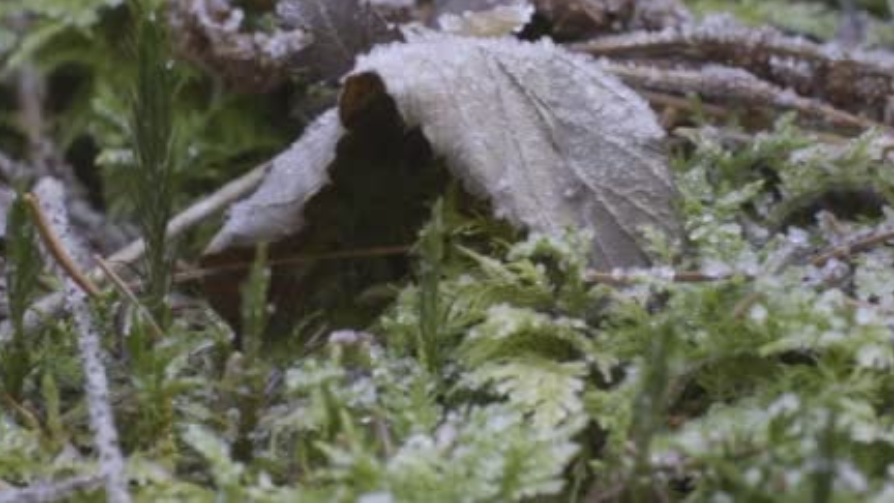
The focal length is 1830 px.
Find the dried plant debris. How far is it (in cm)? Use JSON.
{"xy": [508, 166], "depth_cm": 22.9}
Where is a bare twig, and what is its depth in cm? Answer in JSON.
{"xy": [735, 92], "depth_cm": 25.6}
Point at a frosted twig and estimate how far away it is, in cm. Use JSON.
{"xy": [746, 50], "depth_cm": 26.4}
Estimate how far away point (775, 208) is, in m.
0.24
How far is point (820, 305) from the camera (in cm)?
20.9
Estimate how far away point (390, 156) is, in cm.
24.0
